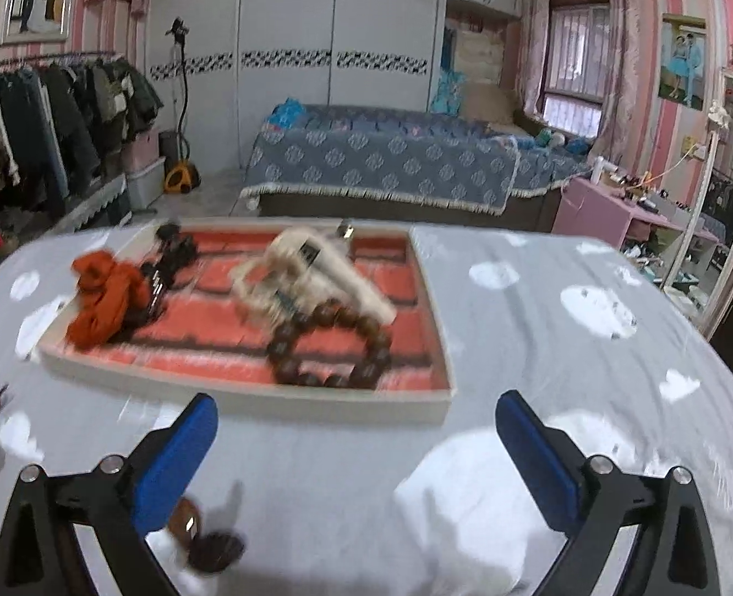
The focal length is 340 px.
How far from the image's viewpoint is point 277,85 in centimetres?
274.8

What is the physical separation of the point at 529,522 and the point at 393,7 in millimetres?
3712

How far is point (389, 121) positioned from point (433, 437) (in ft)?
10.40

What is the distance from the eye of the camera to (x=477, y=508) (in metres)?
0.16

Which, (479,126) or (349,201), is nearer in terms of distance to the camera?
(349,201)

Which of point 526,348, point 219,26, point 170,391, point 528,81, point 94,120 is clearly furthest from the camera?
point 528,81

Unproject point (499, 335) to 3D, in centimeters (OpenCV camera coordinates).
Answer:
(12.0, 3.3, 28.7)

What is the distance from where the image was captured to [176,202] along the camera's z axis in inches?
96.78

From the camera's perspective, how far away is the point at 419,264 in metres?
0.32

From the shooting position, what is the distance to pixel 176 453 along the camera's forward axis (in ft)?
0.24

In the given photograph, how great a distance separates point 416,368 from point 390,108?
3425 millimetres

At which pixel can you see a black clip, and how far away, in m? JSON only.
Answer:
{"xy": [173, 252], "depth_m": 0.321}

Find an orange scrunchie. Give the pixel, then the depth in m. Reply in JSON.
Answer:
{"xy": [104, 296], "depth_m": 0.226}

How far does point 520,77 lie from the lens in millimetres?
2688

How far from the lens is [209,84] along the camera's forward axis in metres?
2.59

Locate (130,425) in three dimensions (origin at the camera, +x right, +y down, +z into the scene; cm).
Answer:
(-16.2, 8.9, 18.0)

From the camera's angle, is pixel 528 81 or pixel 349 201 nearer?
pixel 349 201

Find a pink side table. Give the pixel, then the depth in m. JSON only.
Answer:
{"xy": [607, 219], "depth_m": 1.354}

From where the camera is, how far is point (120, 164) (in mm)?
2007

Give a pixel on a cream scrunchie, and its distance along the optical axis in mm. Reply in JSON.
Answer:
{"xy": [310, 275], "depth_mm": 299}

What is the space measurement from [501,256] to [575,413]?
0.787 feet

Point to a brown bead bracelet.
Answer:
[332, 351]
